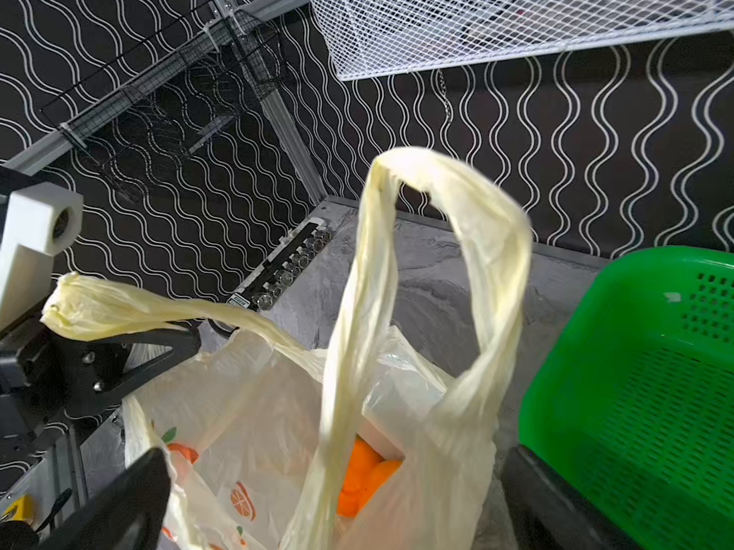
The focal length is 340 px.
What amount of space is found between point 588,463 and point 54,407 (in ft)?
1.456

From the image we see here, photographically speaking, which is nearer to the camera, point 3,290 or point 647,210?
point 3,290

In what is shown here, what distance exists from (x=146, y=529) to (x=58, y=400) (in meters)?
0.182

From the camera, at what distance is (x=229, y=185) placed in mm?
749

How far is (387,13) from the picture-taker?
316 millimetres

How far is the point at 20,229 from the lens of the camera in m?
0.163

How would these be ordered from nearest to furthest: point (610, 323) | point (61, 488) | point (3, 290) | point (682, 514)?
point (3, 290) → point (682, 514) → point (610, 323) → point (61, 488)

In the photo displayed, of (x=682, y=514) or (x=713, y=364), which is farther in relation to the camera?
(x=713, y=364)

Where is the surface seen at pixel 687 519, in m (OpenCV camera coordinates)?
(0.263, 0.189, 0.305)

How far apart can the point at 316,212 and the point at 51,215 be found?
0.684 metres

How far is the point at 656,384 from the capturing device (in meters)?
0.374

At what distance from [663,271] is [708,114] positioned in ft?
0.476

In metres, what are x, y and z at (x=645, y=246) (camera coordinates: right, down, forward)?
(0.362, -0.035, 0.478)

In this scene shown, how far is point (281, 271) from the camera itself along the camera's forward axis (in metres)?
0.696

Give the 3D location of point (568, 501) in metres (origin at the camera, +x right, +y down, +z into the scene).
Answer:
(0.042, 0.045, 0.076)

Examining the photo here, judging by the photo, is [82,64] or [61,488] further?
[61,488]

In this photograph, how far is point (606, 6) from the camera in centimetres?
22.9

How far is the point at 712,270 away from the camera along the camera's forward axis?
34.5 centimetres

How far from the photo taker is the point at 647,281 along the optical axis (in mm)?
374

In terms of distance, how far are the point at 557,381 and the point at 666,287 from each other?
6.30 inches

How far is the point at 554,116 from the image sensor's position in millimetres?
439

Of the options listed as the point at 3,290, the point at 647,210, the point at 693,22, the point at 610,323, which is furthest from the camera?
the point at 647,210

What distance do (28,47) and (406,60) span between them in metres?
0.567
